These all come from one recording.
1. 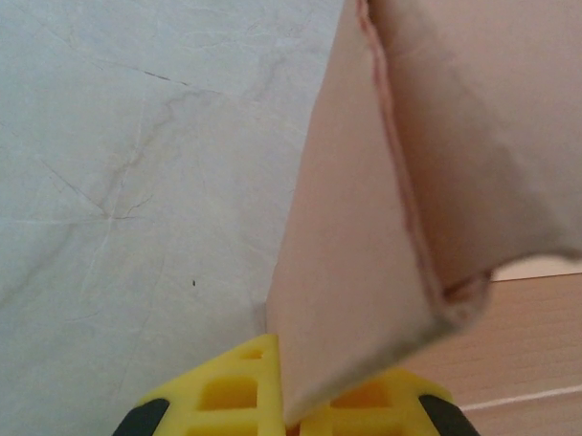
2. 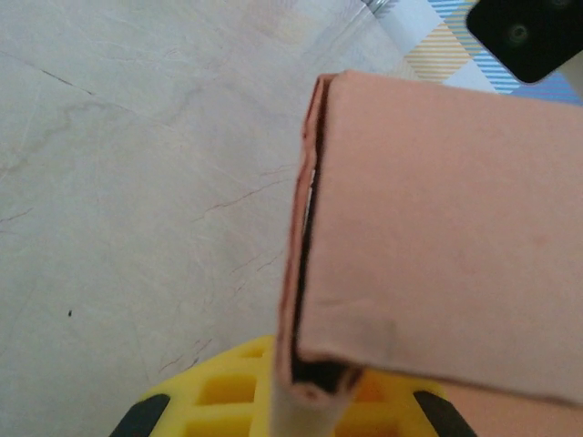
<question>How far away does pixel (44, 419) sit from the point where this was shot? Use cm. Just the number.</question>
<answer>8.2</answer>
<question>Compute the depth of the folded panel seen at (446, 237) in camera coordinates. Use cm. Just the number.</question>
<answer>5.1</answer>
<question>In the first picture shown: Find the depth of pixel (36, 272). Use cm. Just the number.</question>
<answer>10.0</answer>
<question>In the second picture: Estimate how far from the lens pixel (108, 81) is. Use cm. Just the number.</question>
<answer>14.8</answer>
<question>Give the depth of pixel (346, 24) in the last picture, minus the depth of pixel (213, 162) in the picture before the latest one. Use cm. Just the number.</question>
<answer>32.6</answer>
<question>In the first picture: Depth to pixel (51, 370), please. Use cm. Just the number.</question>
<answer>9.0</answer>
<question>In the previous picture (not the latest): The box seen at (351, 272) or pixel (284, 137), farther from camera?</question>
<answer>pixel (284, 137)</answer>
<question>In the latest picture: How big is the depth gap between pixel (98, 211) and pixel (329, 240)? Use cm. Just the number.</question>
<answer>6.6</answer>
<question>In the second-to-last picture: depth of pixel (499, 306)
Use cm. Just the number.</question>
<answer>13.9</answer>
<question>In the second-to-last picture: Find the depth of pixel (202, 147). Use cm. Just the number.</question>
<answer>14.3</answer>
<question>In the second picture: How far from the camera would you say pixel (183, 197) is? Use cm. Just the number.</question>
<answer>14.3</answer>
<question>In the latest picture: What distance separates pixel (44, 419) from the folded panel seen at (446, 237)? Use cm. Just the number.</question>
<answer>9.6</answer>
